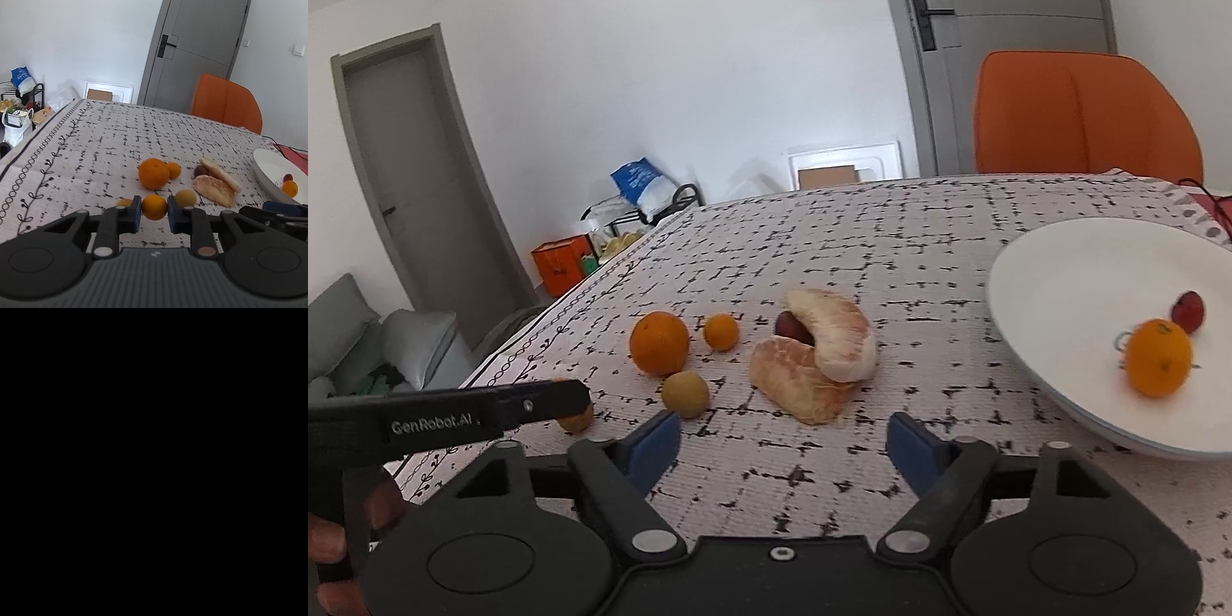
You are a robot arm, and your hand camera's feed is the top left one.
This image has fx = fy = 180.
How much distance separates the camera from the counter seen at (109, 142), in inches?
12.2 in
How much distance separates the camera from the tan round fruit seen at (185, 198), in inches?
8.4 in
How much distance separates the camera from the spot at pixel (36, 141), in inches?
10.3 in
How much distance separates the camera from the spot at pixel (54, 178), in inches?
8.1 in
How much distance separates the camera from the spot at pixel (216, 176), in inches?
10.6 in
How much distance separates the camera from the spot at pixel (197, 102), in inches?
29.0 in
